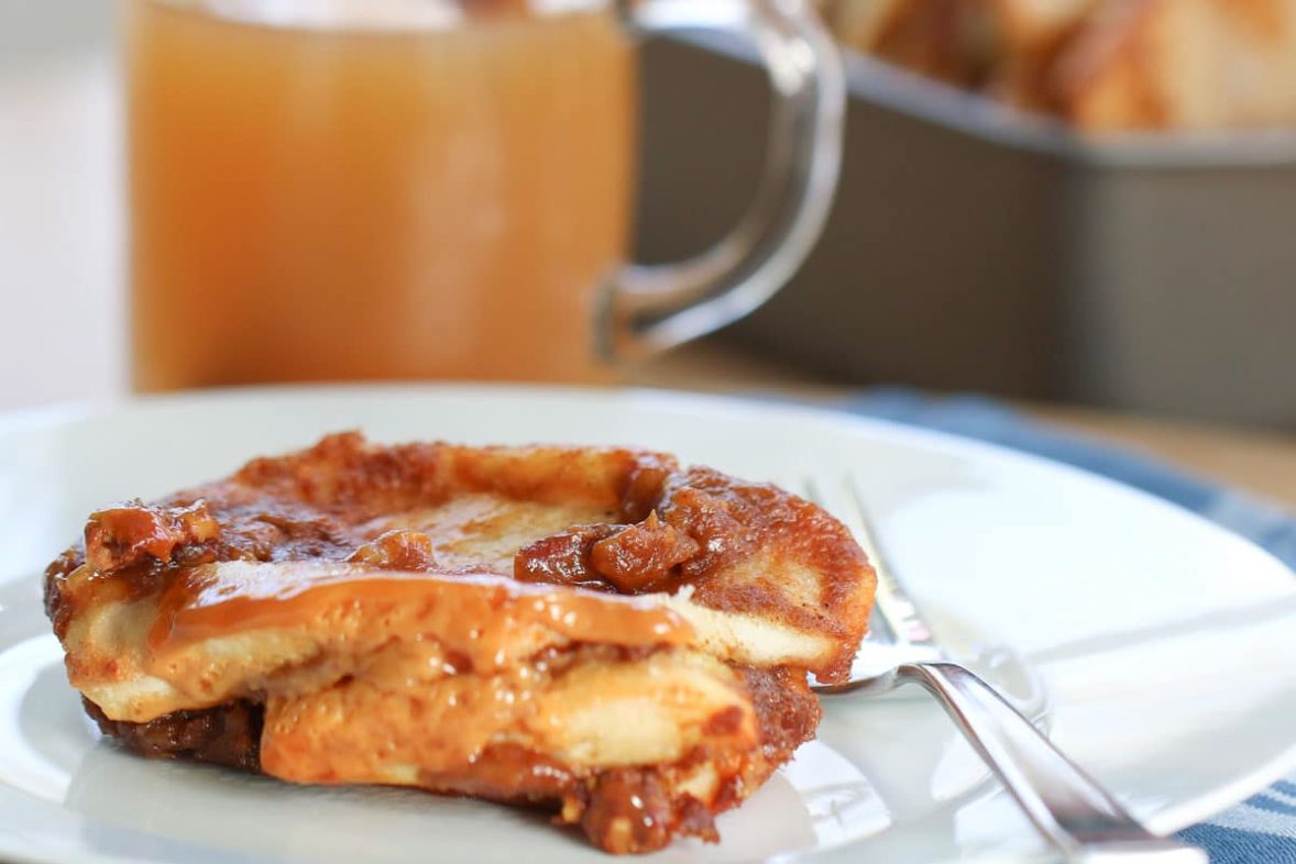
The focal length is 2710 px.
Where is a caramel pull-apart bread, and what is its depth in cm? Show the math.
Location: (473, 629)
Opposite edges: (45, 602), (856, 641)
Size in pixels = sqrt((856 - 45)**2 + (641 - 602)**2) = 812 px
Actual size ~ 9.6 cm
Distance = focal length * actual size / size in pixels = 2710 * 9.6 / 812 = 32.0 cm
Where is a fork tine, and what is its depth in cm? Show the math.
Location: (887, 576)
Opposite edges: (844, 478), (916, 644)
Size in pixels = sqrt((916 - 844)**2 + (644 - 478)**2) = 181 px
Actual size ~ 2.6 cm
Distance = focal length * actual size / size in pixels = 2710 * 2.6 / 181 = 38.9 cm
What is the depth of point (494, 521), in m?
0.355
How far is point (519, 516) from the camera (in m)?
0.356
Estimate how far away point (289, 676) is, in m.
0.316
